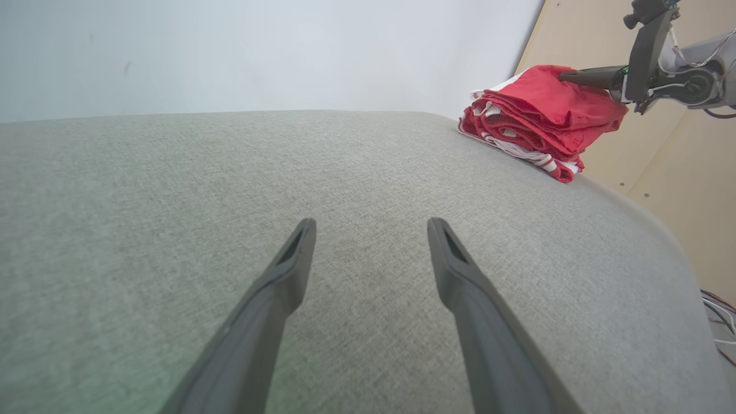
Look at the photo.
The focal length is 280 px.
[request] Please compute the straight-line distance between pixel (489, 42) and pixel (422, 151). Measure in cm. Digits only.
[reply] 77.1
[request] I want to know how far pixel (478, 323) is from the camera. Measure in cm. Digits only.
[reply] 6.4
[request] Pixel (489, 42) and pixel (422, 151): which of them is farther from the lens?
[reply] pixel (489, 42)
